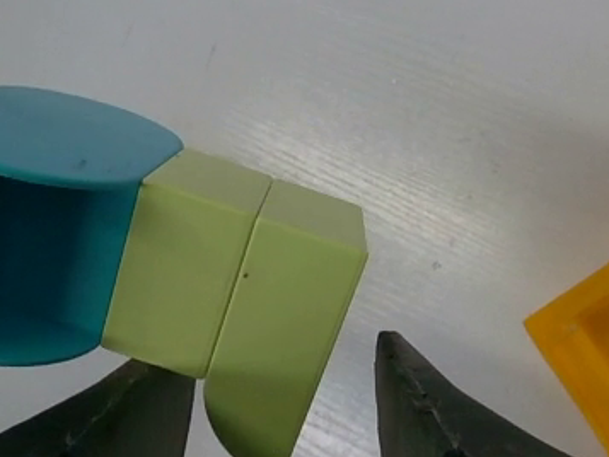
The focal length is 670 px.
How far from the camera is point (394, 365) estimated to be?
0.389 feet

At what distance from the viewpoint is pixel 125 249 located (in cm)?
11.1

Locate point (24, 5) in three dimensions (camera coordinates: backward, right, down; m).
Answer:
(-0.469, -0.194, -0.154)

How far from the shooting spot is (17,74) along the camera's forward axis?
463 millimetres

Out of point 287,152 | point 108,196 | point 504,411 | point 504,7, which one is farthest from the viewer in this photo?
point 287,152

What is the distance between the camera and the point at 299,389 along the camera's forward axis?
0.118 m

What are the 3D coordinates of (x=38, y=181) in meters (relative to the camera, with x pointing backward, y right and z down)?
(-0.098, -0.039, -0.007)

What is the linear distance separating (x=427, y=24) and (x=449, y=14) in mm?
12

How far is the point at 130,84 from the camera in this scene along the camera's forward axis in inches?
16.82

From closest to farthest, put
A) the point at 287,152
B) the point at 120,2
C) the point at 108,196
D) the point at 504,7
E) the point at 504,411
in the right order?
1. the point at 108,196
2. the point at 504,411
3. the point at 504,7
4. the point at 287,152
5. the point at 120,2

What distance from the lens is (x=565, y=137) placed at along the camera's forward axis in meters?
0.329

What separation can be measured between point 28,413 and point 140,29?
25.5 centimetres

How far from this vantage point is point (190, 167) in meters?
0.123

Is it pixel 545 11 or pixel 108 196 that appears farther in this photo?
pixel 545 11

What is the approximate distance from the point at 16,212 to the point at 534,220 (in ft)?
0.899

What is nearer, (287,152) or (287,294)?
(287,294)

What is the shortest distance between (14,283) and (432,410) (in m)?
0.070

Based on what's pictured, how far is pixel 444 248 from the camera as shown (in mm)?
343

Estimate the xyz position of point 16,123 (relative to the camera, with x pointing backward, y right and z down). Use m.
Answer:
(-0.115, -0.049, -0.018)

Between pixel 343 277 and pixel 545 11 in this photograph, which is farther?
pixel 545 11

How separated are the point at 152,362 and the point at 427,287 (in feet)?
0.800

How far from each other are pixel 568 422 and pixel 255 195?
25.1cm

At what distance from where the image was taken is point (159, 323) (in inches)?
4.52
